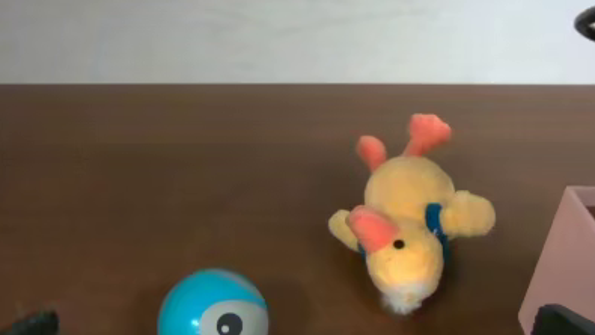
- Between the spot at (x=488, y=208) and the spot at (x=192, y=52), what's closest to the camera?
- the spot at (x=488, y=208)
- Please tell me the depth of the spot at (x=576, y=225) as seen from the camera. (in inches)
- 9.5 inches
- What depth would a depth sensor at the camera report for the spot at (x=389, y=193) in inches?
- 13.3 inches
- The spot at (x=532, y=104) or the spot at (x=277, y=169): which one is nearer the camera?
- the spot at (x=277, y=169)
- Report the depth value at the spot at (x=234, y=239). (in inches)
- 14.6 inches
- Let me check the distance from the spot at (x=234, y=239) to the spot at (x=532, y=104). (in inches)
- 16.3 inches
